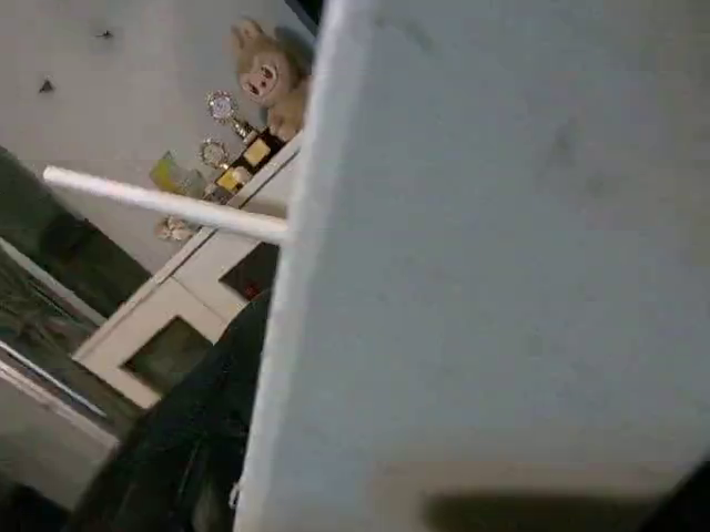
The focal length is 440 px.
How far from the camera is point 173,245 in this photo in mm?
1066

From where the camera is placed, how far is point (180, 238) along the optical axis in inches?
39.56

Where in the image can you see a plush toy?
(272,77)
